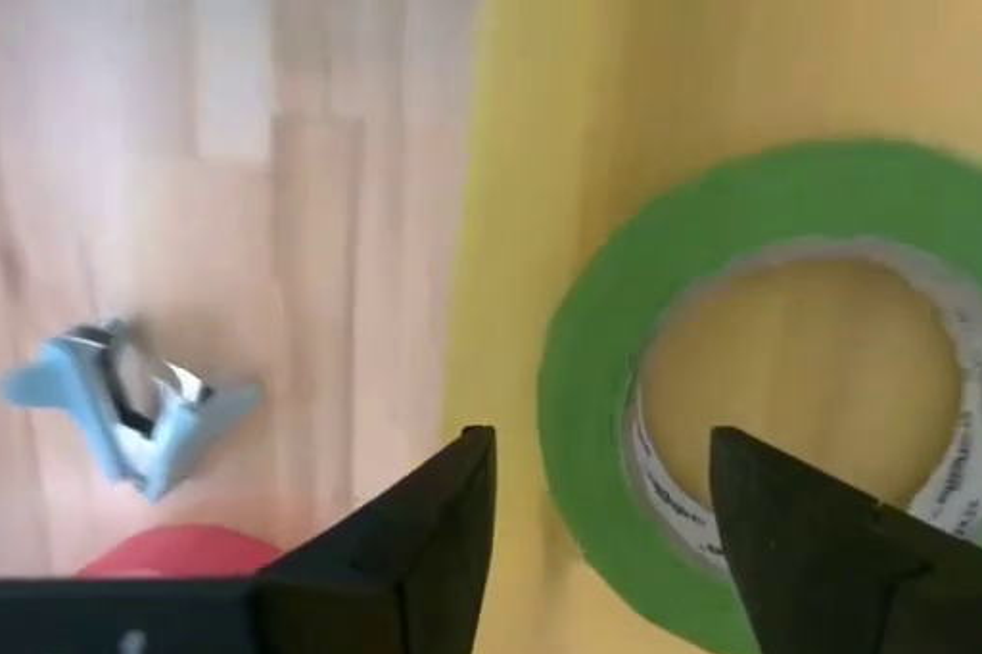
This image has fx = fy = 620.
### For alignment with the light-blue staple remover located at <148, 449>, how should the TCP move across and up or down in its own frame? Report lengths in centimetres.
Left by 12.4 centimetres and down by 3.0 centimetres.

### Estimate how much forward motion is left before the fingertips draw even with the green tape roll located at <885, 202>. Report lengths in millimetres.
26 millimetres.

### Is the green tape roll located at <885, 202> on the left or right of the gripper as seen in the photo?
Right.

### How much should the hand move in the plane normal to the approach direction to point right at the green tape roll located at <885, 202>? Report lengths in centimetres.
Right by 5.5 centimetres and up by 4.2 centimetres.

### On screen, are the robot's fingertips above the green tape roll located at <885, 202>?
No.

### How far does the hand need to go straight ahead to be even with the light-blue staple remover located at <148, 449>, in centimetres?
5.7 centimetres.

